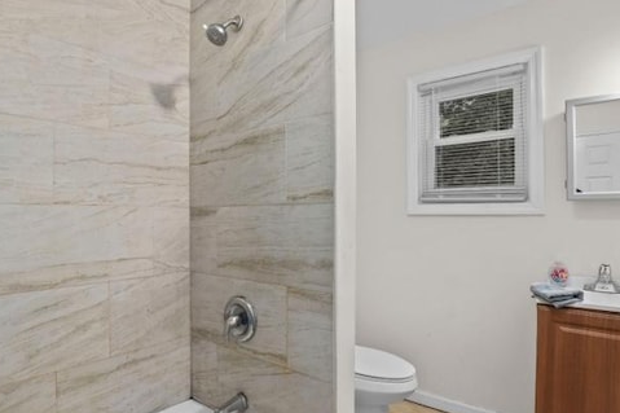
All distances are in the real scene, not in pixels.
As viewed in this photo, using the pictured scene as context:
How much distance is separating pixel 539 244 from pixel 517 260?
148 mm

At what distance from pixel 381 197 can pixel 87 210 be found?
6.55ft

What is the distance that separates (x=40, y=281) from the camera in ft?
3.77

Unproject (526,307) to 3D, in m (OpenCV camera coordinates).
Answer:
(1.24, 0.59, 2.24)

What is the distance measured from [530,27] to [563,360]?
182 centimetres

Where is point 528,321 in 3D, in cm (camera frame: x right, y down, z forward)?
(125, 67, 223)

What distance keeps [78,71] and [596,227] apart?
254cm

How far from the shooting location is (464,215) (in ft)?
8.01

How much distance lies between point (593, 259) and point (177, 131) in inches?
87.5

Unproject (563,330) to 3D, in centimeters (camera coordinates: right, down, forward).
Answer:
(115, 57, 178)

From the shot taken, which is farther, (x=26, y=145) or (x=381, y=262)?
(x=381, y=262)

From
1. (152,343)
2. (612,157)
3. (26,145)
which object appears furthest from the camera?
(612,157)

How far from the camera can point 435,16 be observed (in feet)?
7.89

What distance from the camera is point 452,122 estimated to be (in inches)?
100

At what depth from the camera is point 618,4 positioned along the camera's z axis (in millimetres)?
2064

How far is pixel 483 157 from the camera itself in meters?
2.45

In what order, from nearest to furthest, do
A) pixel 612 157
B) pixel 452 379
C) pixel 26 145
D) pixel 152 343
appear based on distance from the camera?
pixel 26 145, pixel 152 343, pixel 612 157, pixel 452 379

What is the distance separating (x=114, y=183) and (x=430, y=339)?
7.15 feet

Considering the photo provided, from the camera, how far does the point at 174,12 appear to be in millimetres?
1580

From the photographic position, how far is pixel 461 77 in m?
2.48

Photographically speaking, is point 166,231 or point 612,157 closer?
point 166,231

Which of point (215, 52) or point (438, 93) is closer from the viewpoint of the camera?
point (215, 52)

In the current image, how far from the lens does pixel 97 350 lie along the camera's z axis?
1283 millimetres
